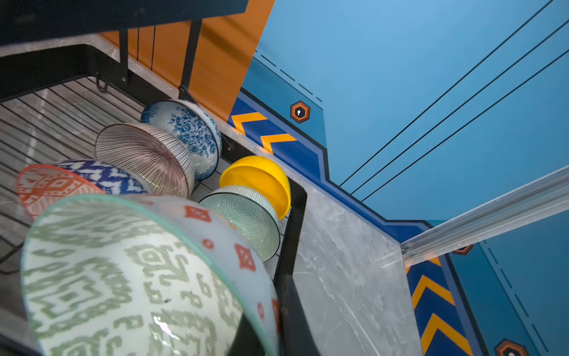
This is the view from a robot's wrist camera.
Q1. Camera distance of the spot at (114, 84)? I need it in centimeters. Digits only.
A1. 34.2

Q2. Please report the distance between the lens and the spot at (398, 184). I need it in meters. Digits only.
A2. 0.467

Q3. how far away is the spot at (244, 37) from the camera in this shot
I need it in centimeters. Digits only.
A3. 37.7

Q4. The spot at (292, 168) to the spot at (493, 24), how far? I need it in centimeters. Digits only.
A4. 39.9

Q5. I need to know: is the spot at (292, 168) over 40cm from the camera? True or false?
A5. True

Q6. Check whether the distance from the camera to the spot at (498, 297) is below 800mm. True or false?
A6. True

